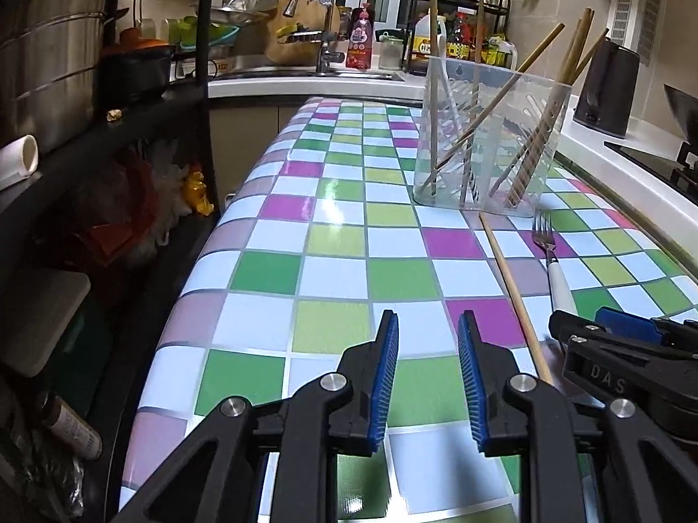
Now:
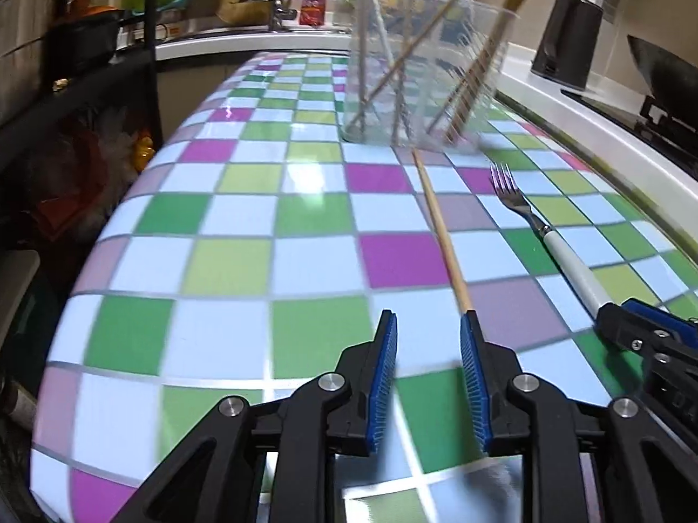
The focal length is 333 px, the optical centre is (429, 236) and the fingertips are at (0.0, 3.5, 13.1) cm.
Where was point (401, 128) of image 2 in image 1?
[469, 192]
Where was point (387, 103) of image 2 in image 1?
[452, 163]
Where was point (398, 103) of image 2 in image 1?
[466, 169]
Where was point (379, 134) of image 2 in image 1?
[447, 197]
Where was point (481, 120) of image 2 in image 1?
[536, 180]
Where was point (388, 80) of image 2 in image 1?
[457, 149]
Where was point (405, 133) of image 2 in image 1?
[471, 197]
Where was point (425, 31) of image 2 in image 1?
[491, 104]
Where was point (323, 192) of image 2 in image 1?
[405, 257]
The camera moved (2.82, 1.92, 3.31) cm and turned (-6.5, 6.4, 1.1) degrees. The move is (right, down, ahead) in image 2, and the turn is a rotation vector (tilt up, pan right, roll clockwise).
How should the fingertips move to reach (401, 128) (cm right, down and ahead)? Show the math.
Match in image 1: (469, 192)
Lens distortion: small
With the camera's turn undone = (469, 192) rotated by (6.5, -6.4, -1.1) degrees = (431, 153)
Shift in x = 431 - 401 = 30 px
Pixels from centre = 431 - 429 = 2 px
Depth = (focal length * move right - pixels from centre * move ahead) / shift = (333 * 2.82 - 2 * 3.31) / 30 = (939.06 - 6.62) / 30 = 932.44 / 30 = 31.1 cm
Right of the camera ~ -2.7 cm
Down from the camera ~ -10.5 cm
Offset = (right, down, depth) - fingertips = (-2.7, -10.5, 31.1) - (0.0, 3.5, 13.1) = (-2.7, -14.0, 18.0) cm
Between the fingers? no
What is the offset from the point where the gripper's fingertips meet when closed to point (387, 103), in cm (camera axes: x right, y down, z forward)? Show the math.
Match in image 1: (452, 163)
Lens distortion: too large to triangulate
Estimated depth ~ 29.5 cm
Right of the camera ~ -4.0 cm
Down from the camera ~ -12.6 cm
Offset = (right, down, depth) - fingertips = (-4.0, -12.6, 29.5) - (0.0, 3.5, 13.1) = (-4.0, -16.1, 16.4) cm
Between the fingers? no
